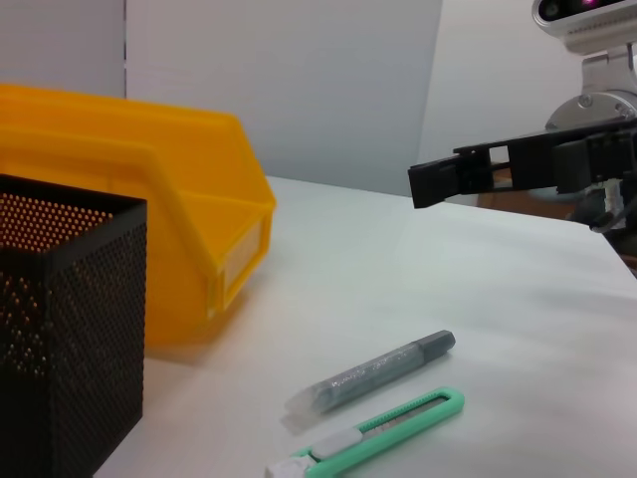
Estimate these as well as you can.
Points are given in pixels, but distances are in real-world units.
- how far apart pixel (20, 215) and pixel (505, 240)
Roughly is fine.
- The real-world distance between pixel (20, 215) and pixel (505, 240) is approximately 18 inches.
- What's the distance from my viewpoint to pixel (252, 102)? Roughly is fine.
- The distance between the lens and pixel (252, 102) is 32 inches.
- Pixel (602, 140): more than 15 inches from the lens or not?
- Nope.
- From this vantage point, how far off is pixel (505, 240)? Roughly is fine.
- The estimated depth of pixel (505, 240) from the camera is 24 inches.
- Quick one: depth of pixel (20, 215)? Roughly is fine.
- The depth of pixel (20, 215) is 11 inches.
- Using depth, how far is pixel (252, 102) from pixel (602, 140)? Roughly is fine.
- Measured point to point, pixel (252, 102) and pixel (602, 140) are 24 inches apart.
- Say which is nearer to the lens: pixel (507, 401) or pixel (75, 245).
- Of pixel (507, 401) and pixel (75, 245), the shallower in depth is pixel (75, 245).
